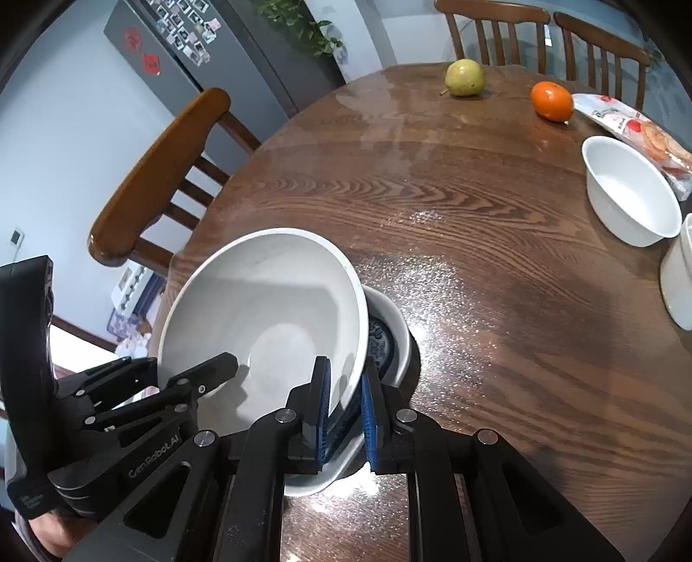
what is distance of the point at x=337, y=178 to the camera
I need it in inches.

around 10.7 inches

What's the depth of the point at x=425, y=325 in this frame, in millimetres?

around 172 millimetres

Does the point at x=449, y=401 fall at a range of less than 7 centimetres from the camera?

no

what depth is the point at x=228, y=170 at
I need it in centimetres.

around 151.2 centimetres

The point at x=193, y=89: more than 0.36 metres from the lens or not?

yes

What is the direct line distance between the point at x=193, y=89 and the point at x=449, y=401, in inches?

around 60.3 inches

